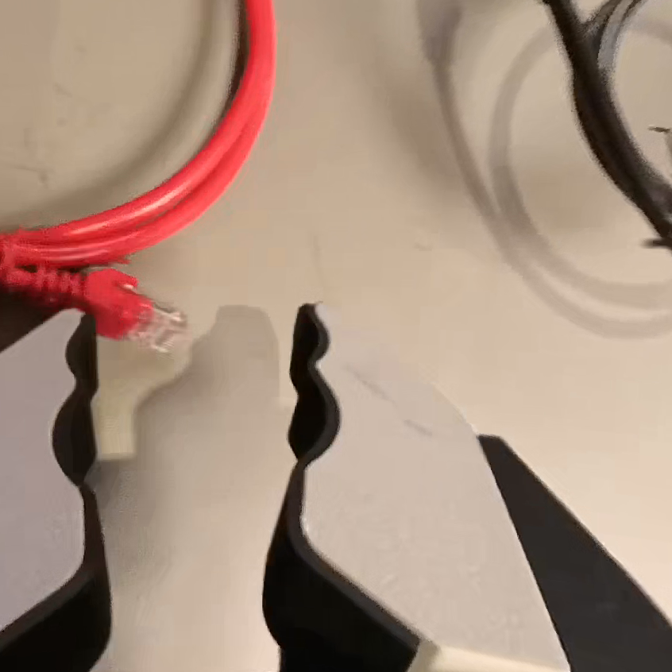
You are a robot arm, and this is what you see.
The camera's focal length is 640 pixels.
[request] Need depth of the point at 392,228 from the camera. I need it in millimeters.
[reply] 201 mm
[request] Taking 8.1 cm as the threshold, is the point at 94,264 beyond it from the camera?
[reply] yes
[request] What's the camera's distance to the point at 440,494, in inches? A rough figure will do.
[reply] 3 in
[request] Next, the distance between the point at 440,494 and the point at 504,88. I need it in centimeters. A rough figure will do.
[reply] 18 cm
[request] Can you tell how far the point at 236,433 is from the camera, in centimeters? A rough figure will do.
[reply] 17 cm
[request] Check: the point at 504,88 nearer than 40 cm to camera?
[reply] yes
